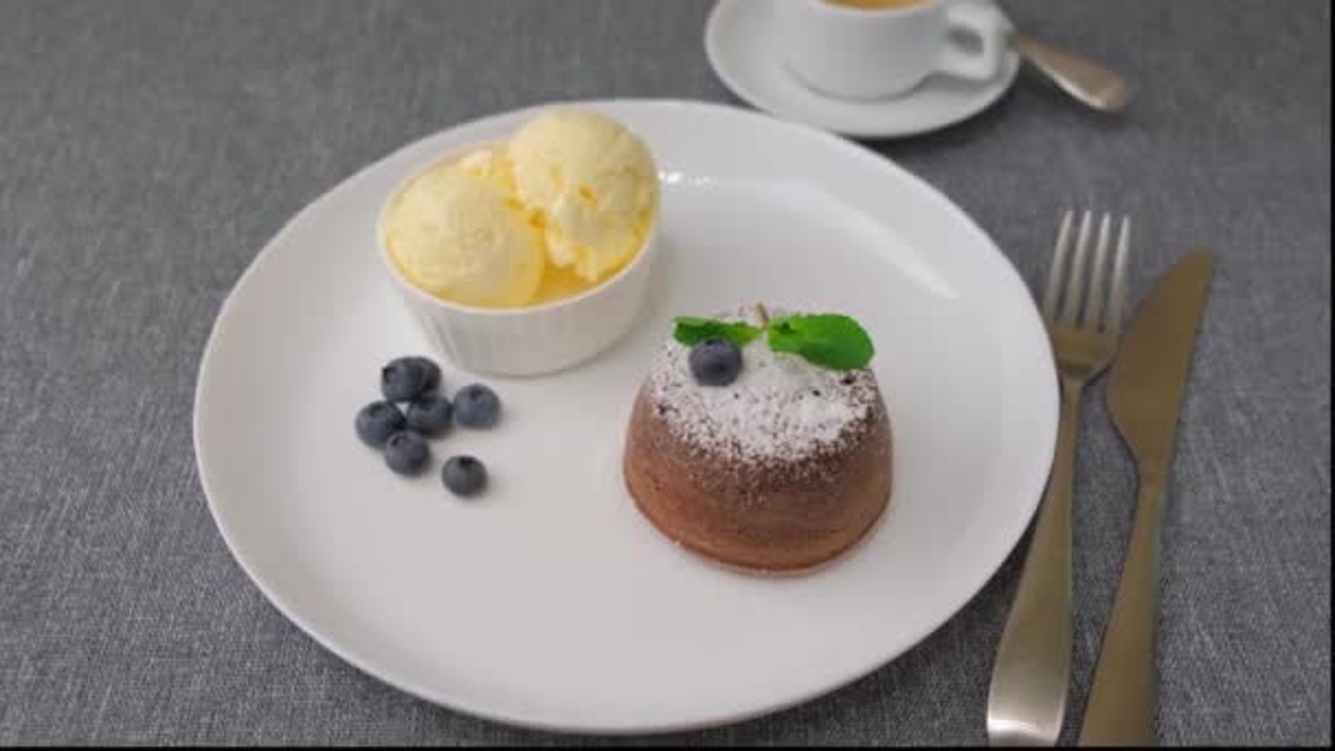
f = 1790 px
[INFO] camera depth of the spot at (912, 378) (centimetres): 57
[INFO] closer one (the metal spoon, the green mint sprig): green mint sprig
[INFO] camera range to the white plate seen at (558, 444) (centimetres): 56
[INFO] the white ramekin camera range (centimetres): 56
